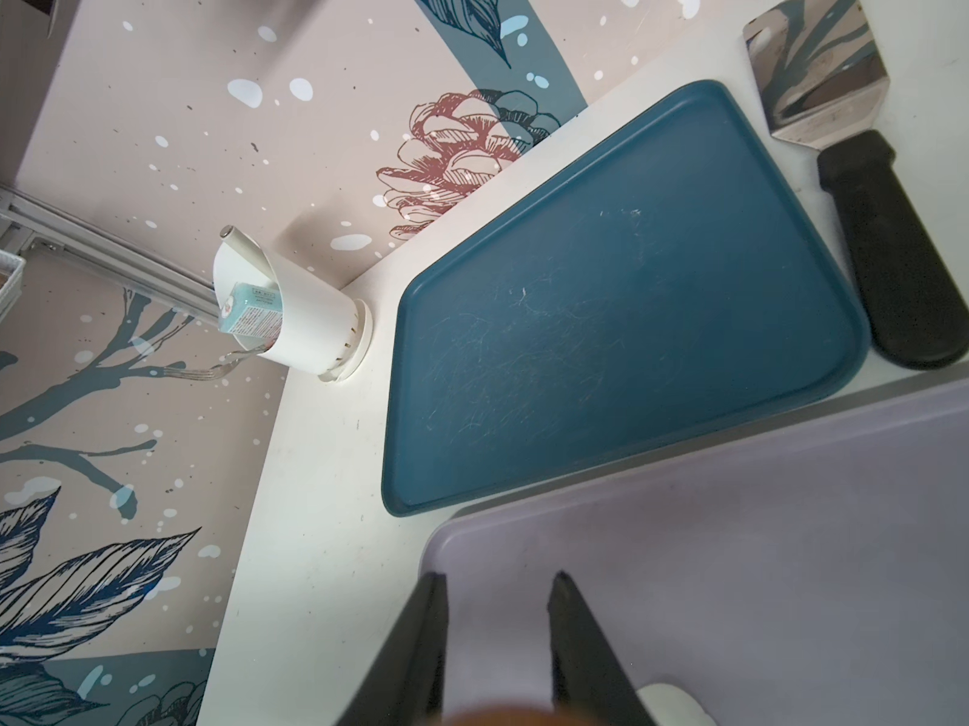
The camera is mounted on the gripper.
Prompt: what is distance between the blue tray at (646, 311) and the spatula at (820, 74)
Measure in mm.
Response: ~187 mm

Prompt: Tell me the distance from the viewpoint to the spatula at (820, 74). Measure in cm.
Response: ~27.7 cm

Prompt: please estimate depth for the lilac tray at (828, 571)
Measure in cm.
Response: ~18.6 cm

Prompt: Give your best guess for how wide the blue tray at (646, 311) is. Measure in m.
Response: ~0.385 m

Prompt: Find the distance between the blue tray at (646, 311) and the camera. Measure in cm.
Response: ~29.2 cm

